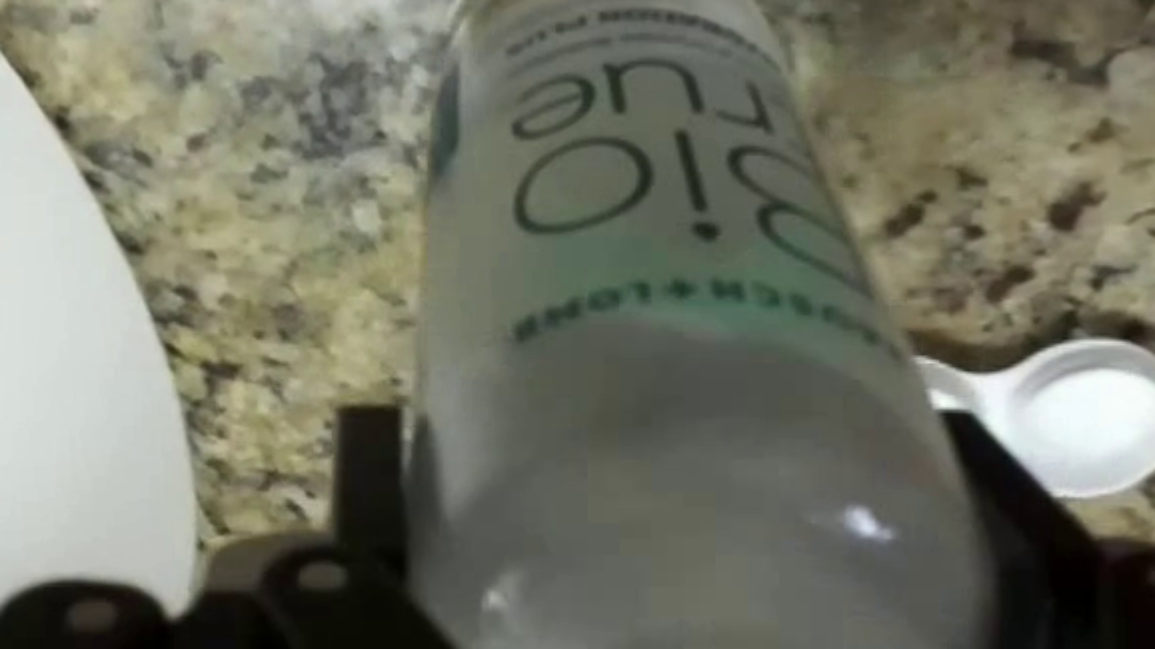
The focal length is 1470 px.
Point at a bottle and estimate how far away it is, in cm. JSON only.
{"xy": [684, 482], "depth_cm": 12.8}
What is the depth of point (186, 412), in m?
0.290
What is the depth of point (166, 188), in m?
0.263
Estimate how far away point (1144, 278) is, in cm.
24.8
